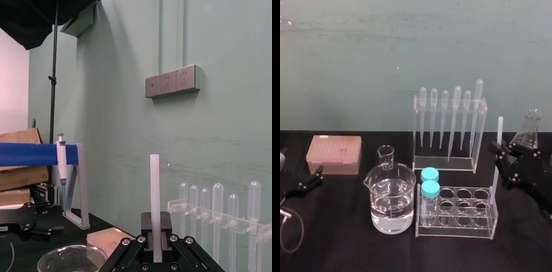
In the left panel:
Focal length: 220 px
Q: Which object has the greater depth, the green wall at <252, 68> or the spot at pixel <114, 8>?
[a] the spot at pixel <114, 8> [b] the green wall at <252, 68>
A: [a] the spot at pixel <114, 8>
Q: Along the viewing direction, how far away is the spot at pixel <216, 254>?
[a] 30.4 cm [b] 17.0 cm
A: [a] 30.4 cm
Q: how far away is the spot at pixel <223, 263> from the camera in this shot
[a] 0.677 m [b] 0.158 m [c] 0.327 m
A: [a] 0.677 m
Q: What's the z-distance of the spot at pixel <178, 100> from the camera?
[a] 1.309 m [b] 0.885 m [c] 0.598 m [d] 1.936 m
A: [b] 0.885 m
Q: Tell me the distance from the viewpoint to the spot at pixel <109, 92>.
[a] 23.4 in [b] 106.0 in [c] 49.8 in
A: [c] 49.8 in
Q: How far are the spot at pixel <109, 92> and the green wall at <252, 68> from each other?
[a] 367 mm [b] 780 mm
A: [b] 780 mm
